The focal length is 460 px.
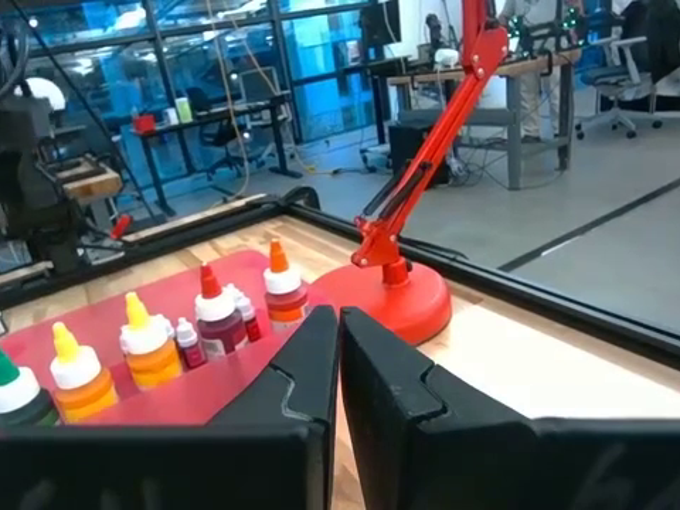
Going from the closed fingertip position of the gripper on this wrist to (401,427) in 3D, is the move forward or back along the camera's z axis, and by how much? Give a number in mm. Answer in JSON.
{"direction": "back", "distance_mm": 45}

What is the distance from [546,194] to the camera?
9.864ft

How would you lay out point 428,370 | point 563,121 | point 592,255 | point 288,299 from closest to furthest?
1. point 428,370
2. point 288,299
3. point 592,255
4. point 563,121

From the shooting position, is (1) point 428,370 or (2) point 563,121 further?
(2) point 563,121

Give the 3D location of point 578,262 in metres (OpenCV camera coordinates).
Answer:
(1.058, 0.034, 2.144)

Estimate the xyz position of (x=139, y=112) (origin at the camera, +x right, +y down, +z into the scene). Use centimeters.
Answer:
(-167.1, -118.7, 370.8)

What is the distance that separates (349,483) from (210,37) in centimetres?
418.1

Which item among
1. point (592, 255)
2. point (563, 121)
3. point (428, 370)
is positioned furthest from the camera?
point (563, 121)

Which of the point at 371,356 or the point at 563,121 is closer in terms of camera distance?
the point at 371,356

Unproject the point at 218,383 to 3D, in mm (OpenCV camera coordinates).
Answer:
(-85, 90, 318)

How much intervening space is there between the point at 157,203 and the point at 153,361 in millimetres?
3794

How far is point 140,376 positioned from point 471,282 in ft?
1.110

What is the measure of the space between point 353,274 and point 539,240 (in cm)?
215.2

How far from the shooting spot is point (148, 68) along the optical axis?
3672mm

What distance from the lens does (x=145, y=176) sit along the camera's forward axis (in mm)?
3898

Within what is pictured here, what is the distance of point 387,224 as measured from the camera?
1.411 feet

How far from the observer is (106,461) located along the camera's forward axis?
0.033 meters

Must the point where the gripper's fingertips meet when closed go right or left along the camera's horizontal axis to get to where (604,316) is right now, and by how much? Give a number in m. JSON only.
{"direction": "right", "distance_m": 0.215}

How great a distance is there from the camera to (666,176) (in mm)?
2960

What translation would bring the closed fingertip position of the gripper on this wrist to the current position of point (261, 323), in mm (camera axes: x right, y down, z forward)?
(-84, 53, 365)

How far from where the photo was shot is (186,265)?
0.686 meters

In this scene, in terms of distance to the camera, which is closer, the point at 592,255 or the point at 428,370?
the point at 428,370

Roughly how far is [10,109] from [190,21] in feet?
12.798

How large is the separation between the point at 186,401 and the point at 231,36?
415.0 centimetres

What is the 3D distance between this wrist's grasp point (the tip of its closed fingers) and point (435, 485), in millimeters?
56

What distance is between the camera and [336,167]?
14.338ft

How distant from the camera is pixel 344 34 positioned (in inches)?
171.05
